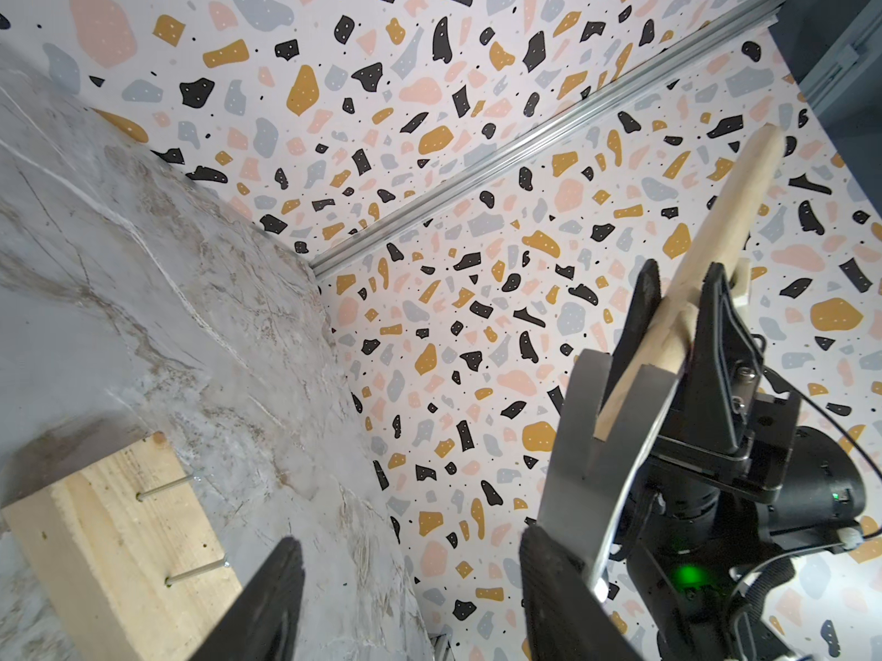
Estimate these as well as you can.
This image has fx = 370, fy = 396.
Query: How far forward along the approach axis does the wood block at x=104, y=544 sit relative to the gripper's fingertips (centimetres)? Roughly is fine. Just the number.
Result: 7
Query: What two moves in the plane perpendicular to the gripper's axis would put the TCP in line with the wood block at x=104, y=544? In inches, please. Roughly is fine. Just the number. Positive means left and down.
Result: [6, 4]
